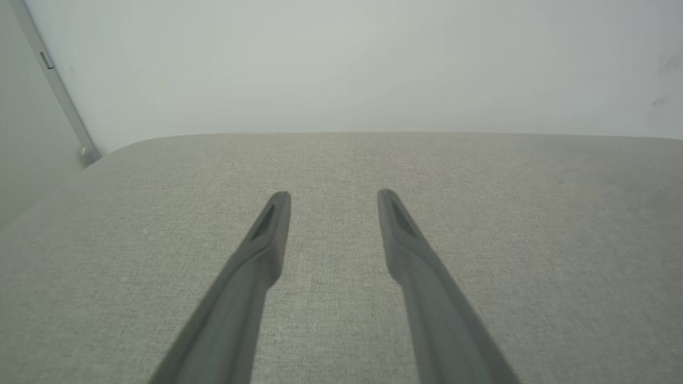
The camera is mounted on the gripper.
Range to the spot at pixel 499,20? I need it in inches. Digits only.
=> 20.6
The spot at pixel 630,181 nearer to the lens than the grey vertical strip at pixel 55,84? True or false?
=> true
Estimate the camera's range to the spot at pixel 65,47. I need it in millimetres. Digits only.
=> 589
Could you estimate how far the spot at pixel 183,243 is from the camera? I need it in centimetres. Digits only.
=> 25.4
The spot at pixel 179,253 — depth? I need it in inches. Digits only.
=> 9.7
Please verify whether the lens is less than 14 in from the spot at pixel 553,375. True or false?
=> true
